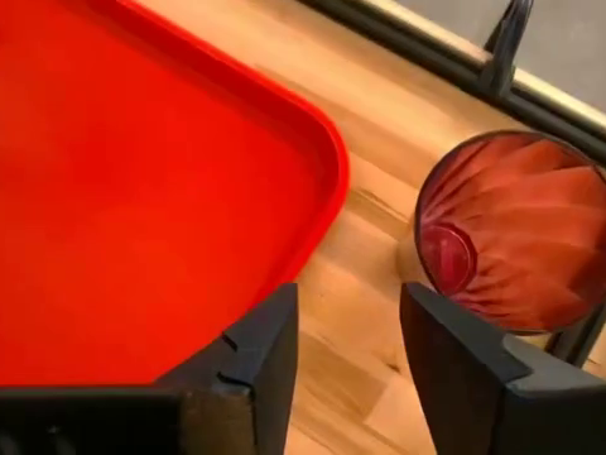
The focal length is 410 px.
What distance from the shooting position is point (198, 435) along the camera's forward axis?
37mm

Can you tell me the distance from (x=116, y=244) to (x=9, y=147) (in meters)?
0.137

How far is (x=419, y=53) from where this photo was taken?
343mm

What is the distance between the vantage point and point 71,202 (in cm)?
35.6

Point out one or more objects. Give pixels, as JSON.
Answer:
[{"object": "cup", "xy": [519, 234]}]

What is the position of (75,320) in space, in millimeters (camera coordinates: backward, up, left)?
(-339, -75, 185)

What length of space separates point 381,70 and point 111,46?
0.245 meters

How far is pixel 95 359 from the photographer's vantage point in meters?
0.332

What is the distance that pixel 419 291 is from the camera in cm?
9.8

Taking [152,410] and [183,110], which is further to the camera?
[183,110]

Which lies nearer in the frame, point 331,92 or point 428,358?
point 428,358

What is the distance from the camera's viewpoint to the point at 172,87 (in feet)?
1.200

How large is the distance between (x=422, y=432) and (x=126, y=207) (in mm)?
296

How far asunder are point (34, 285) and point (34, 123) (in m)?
0.143

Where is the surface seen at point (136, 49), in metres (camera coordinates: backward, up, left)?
(-0.374, 0.160, 0.149)

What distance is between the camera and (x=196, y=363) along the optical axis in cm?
6.4

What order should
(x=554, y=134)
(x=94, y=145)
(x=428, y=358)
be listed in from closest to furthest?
1. (x=428, y=358)
2. (x=554, y=134)
3. (x=94, y=145)

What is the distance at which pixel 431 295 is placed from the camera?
96 mm
